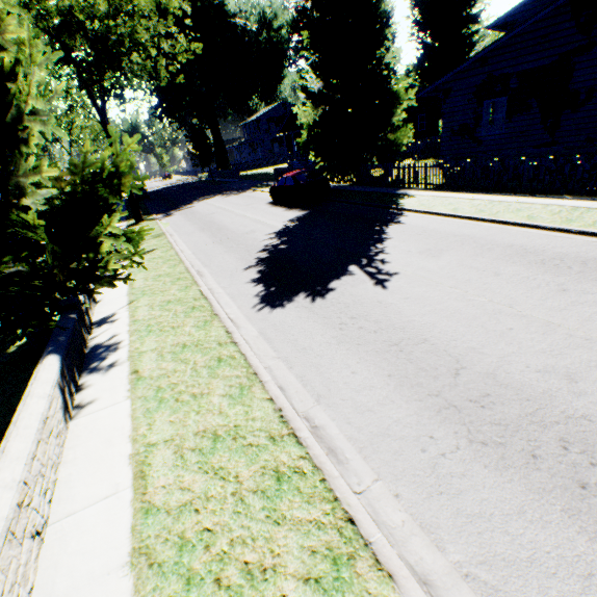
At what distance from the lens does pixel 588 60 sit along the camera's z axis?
1424 cm

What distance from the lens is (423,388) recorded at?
4.62 meters

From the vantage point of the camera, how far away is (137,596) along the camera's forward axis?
276 cm

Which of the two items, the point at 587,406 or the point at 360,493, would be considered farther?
the point at 587,406

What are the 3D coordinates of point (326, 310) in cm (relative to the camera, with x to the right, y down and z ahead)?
(57, 26, 712)

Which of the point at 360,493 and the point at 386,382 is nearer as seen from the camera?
the point at 360,493

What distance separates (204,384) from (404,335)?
3.46 metres

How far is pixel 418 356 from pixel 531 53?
17.6m

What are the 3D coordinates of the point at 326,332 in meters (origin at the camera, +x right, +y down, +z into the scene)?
(0.51, 0.64, 6.33)

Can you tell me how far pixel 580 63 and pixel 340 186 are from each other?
12255 mm

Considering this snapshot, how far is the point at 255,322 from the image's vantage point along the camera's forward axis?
7130mm

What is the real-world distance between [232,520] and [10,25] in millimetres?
8221

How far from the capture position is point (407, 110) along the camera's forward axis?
36.9 metres

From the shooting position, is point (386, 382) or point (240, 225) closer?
point (386, 382)

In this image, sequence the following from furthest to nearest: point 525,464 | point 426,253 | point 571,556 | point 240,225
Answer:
1. point 240,225
2. point 426,253
3. point 525,464
4. point 571,556

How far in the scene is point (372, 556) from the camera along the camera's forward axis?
9.15ft

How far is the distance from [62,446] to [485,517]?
5095 mm

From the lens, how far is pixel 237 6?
1573 inches

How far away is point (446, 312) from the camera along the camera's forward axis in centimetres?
628

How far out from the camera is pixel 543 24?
14.7 meters

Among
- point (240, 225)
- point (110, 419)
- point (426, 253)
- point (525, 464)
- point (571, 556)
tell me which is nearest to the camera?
point (571, 556)

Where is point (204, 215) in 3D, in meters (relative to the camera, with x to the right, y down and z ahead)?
(-6.17, -5.37, 21.53)

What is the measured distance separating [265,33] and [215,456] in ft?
167
